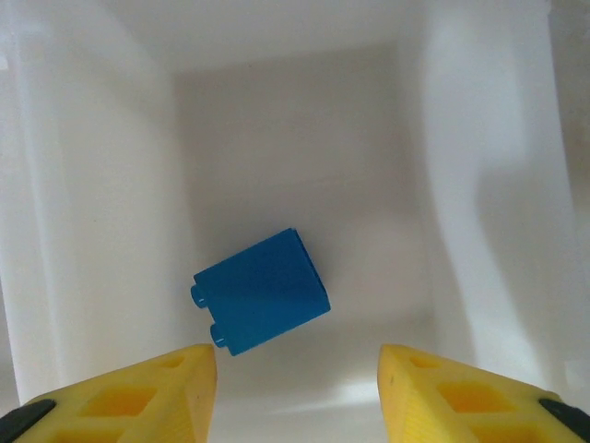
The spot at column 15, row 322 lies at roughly eight centimetres from the camera.
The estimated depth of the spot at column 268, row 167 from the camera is sixteen centimetres.
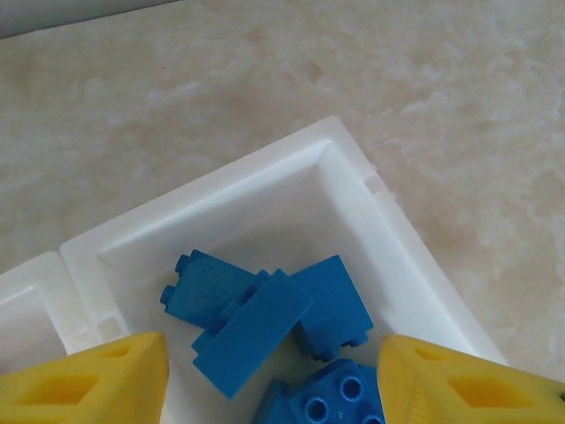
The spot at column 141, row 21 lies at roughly twenty-six centimetres from the camera.
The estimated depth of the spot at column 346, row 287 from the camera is nineteen centimetres.
